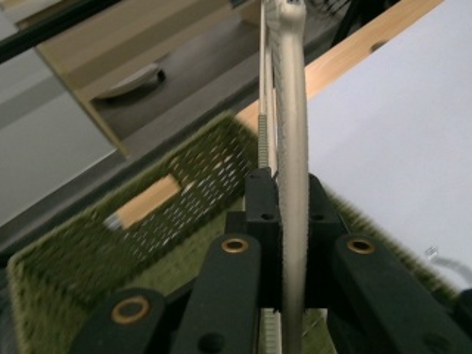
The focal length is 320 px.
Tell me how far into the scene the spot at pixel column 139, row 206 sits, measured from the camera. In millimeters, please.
466 mm

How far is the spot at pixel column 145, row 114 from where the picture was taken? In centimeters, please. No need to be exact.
176 cm

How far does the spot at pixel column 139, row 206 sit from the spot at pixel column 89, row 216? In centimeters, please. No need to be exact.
15 cm

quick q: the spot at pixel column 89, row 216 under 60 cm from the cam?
yes

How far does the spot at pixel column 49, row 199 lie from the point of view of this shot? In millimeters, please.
1439 mm

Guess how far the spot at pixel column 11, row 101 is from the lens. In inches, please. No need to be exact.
46 in

